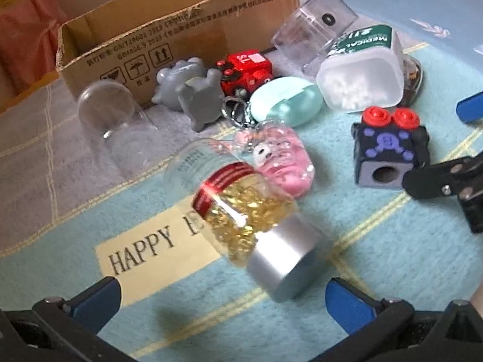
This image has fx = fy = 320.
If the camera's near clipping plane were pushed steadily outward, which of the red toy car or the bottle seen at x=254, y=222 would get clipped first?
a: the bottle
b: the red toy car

a

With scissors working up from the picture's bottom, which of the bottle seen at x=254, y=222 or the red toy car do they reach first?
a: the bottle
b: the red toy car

a

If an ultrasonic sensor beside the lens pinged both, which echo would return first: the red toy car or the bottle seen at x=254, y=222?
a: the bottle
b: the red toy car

a

